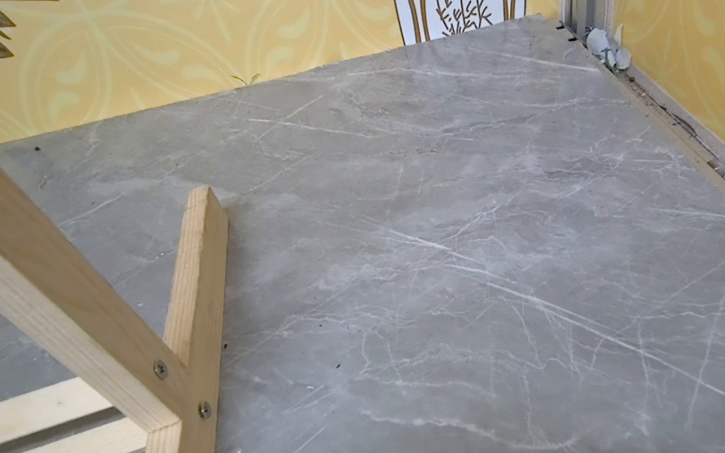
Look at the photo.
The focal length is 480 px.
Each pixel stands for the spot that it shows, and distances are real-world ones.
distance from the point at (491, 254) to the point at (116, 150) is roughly 31.4 cm
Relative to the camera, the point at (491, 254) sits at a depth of 24.2 cm.
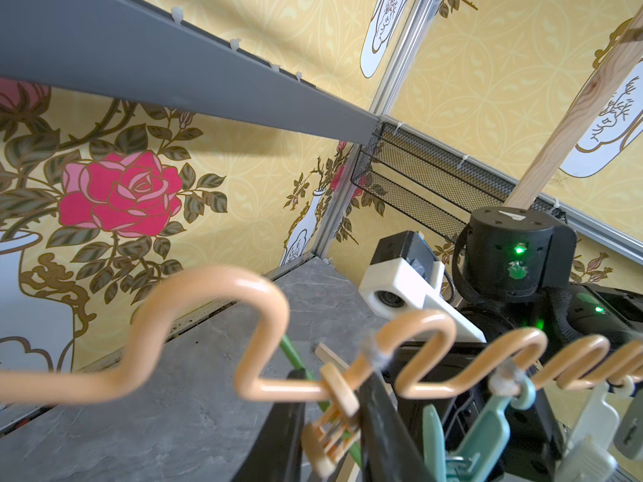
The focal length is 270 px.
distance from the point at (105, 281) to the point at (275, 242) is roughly 34.5 cm
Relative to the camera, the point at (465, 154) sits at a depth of 62.8 cm.
